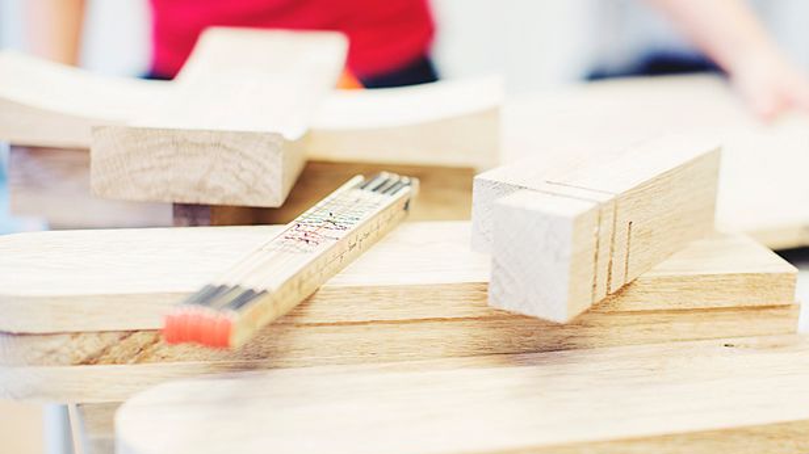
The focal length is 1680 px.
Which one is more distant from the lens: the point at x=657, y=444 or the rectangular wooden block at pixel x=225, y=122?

The rectangular wooden block at pixel x=225, y=122

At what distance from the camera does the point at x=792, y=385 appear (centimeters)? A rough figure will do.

Around 99 cm

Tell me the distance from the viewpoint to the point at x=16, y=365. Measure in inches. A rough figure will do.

Around 38 in

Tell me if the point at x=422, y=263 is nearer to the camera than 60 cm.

No

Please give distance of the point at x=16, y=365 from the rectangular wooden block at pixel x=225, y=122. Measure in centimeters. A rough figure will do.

Around 24 cm

